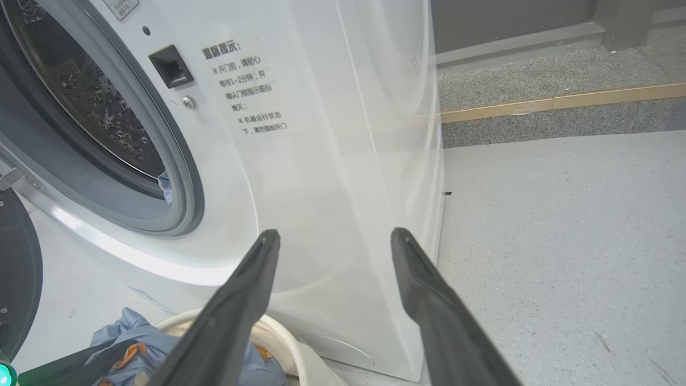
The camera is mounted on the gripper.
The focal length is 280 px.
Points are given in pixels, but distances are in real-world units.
the point at column 500, row 337 to the point at column 259, row 29 dist: 511 millimetres
the point at column 608, row 224 to the point at column 145, row 229 dist: 785 millimetres
the point at column 378, row 208 to the point at column 332, row 254 dist: 51 millimetres
depth reading for the point at column 540, row 204: 595 millimetres
the point at column 608, row 224 camera depth: 522 millimetres
distance camera to the point at column 259, row 29: 118 millimetres
